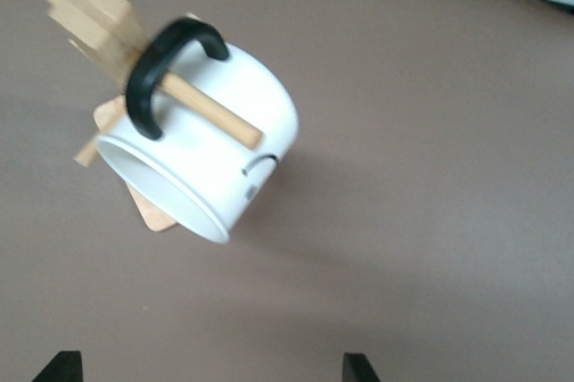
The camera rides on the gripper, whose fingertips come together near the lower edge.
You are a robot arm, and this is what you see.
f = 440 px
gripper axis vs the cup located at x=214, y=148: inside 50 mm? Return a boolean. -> False
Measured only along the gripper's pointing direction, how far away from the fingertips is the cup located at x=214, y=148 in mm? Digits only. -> 70
